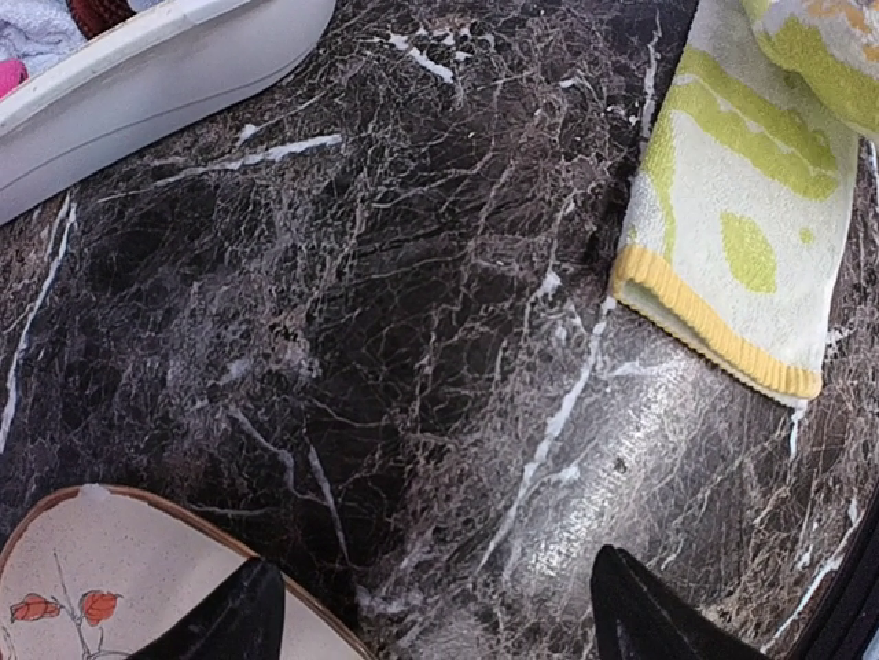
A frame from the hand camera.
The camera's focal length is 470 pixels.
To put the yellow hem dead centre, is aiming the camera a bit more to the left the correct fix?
No.
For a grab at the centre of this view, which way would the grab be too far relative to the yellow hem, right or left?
Left.
